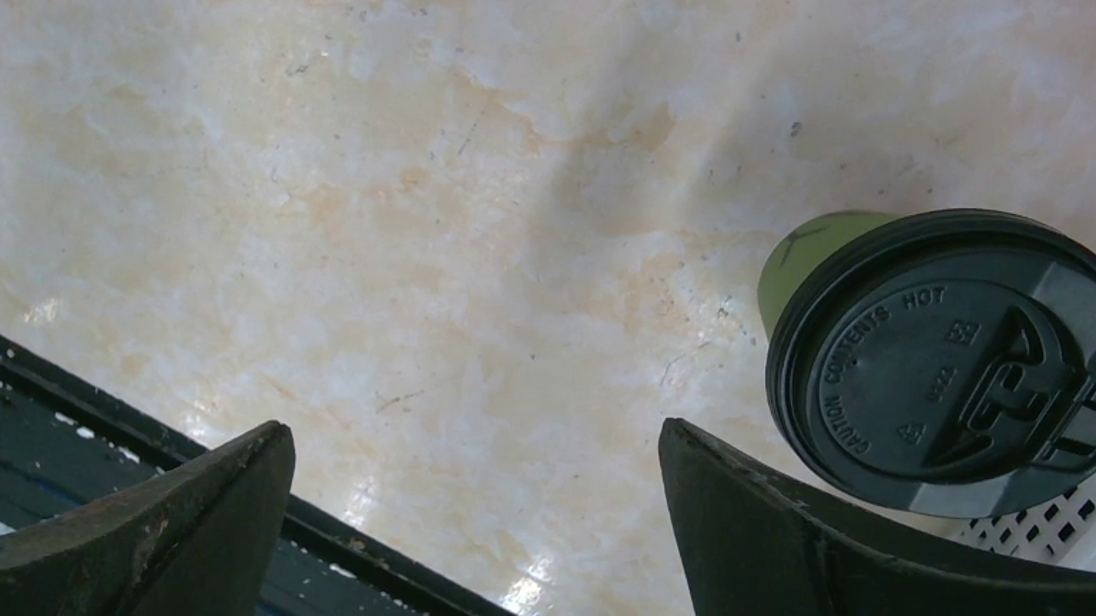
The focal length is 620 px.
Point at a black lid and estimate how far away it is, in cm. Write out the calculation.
Position in the image: (934, 402)
Edges: (932, 214), (932, 514)
Span in the image = 514 - 214 = 300 px
Physical span ≈ 8.5 cm
Distance = focal length · physical span / span in the image = 620 · 8.5 / 300 = 17.6 cm
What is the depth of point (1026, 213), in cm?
24.8
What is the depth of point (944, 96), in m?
0.240
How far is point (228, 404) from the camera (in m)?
0.366
